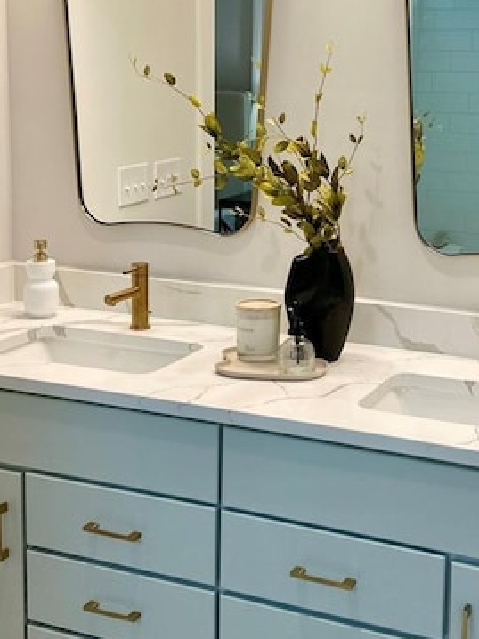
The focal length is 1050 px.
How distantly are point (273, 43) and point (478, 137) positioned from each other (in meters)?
0.52

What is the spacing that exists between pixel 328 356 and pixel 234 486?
373mm

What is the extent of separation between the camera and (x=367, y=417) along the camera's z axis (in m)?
1.84

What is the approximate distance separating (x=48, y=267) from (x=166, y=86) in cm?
52

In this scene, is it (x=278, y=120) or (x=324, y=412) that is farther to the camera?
(x=278, y=120)

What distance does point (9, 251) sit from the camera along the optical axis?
2.72 m

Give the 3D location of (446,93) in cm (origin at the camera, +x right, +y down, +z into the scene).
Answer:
(42, -46, 209)

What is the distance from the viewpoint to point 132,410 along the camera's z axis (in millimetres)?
1990

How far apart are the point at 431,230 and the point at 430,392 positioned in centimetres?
34

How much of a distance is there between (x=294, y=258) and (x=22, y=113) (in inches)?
33.5

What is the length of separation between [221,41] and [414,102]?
18.8 inches

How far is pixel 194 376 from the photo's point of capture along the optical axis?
2.09 meters

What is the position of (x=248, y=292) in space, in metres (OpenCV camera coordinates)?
(0.02, -0.06, 2.41)

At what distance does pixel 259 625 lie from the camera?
196 cm

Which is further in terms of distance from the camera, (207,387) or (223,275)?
(223,275)

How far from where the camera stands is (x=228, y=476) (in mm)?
1933

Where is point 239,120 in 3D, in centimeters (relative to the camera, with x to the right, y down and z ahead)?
(0, -45, 233)

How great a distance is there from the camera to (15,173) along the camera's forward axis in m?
2.67

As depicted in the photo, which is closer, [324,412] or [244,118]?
[324,412]

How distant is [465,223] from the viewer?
2.14 metres

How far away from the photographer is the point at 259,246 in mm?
2397
